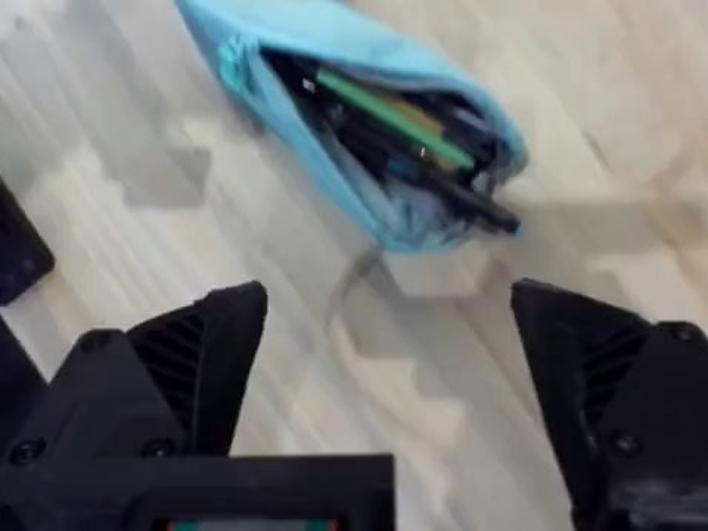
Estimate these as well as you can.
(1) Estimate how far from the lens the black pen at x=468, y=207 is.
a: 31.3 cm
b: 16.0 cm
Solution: a
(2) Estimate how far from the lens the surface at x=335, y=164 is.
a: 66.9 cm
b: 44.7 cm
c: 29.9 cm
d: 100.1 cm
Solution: c
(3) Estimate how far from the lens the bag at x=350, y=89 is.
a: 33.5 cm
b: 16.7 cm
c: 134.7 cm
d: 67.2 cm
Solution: a
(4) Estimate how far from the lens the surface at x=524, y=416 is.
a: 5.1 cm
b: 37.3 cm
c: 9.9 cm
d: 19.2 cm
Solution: b
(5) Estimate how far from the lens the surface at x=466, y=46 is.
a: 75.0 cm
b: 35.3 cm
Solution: b
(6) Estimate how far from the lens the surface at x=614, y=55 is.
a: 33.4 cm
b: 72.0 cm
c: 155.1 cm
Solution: a
